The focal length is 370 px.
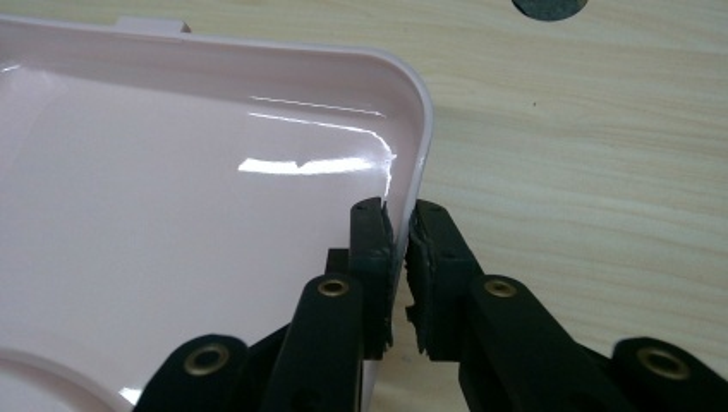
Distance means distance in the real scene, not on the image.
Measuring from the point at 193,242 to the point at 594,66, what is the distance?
0.817 feet

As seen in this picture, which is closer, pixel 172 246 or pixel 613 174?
pixel 172 246

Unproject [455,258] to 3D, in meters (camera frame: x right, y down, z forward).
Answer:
(0.019, 0.011, 0.076)

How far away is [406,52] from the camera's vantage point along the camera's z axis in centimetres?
25.1

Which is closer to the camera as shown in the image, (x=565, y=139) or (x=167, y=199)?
(x=167, y=199)

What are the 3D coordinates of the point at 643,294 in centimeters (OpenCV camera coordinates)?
(14.2, 4.5, 18.8)

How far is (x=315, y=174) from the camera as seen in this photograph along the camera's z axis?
0.168 metres

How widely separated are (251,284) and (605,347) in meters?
0.175

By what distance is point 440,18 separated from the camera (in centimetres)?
25.5

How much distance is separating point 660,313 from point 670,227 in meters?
0.045

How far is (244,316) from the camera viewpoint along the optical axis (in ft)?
0.527

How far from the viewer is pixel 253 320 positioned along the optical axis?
6.28 inches

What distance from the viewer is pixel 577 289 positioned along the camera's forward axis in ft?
0.636

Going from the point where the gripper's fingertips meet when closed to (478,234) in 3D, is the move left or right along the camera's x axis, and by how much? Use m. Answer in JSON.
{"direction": "right", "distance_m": 0.056}

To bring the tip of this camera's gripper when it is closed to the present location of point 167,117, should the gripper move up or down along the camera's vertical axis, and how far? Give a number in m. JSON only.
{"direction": "up", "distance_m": 0.050}

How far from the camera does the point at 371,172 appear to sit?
16.2cm

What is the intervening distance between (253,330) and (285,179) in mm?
67

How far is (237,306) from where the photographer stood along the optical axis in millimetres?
162

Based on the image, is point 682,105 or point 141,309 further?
point 682,105

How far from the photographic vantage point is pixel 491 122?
227 millimetres

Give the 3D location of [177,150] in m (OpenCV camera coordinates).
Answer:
(-0.091, -0.027, 0.182)

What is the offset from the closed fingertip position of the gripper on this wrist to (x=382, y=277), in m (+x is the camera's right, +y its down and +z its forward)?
(-0.005, 0.009, -0.034)

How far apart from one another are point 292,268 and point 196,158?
0.073 m

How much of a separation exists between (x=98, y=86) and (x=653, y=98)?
30.9cm

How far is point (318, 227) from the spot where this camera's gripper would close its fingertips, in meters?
0.059
